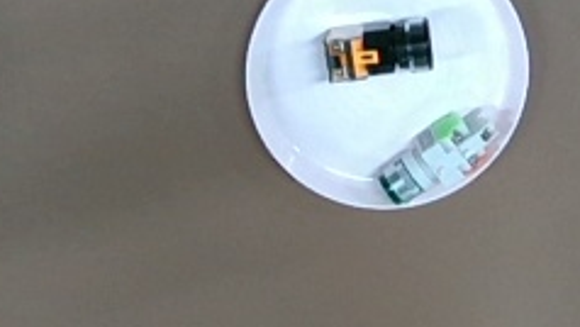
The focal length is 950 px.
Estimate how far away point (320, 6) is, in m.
0.617
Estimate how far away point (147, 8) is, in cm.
62.0
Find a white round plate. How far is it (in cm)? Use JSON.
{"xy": [332, 135], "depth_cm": 64.0}
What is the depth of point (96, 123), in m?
0.638
